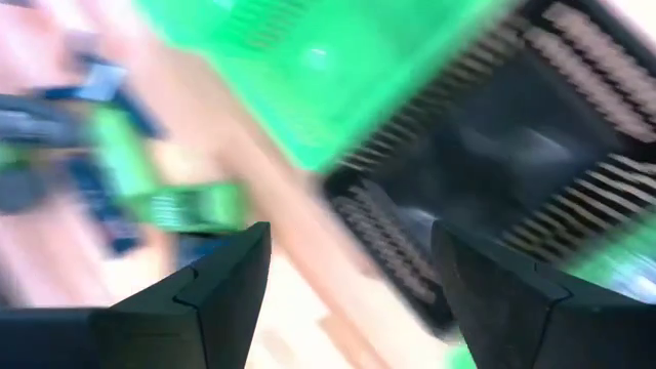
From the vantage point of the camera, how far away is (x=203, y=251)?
25.6 cm

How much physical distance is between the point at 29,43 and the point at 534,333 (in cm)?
47.3

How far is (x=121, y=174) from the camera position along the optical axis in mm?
281

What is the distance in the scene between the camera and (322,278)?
25.6 centimetres

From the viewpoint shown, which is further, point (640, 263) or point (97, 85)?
point (97, 85)

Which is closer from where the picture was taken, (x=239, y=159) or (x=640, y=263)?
(x=640, y=263)

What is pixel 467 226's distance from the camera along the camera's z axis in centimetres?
21.5

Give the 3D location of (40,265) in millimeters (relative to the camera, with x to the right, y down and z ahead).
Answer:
(-321, 94, 372)

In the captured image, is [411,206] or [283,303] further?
[283,303]

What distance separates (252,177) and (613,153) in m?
0.234

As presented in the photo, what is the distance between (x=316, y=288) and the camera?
25.8cm

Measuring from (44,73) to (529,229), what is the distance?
453 millimetres

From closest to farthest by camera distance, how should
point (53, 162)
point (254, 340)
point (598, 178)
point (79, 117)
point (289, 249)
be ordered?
point (598, 178) < point (289, 249) < point (254, 340) < point (79, 117) < point (53, 162)

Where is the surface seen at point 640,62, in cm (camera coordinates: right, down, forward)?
(13.6, -5.2, 14.2)

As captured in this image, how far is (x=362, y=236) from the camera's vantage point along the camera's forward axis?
0.189 metres

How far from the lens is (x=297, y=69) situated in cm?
24.1

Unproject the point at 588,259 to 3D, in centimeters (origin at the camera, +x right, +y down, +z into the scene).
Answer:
(12.7, 3.7, 15.9)

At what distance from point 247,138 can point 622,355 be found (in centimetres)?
24.9

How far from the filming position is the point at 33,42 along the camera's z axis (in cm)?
33.7

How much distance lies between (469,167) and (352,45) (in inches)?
4.43

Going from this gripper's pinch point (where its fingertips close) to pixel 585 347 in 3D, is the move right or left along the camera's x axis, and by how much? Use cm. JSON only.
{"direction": "right", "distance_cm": 3.1}

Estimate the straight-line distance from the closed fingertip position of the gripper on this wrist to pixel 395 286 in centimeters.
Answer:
8.5

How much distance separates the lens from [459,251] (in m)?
0.088

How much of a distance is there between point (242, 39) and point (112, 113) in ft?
0.482

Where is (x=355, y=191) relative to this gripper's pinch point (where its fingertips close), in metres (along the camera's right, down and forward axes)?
(0.009, -0.013, 0.103)

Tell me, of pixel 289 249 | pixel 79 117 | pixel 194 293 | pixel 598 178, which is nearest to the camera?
pixel 194 293

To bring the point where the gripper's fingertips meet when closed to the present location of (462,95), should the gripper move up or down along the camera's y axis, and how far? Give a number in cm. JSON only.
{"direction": "up", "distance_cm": 7.2}
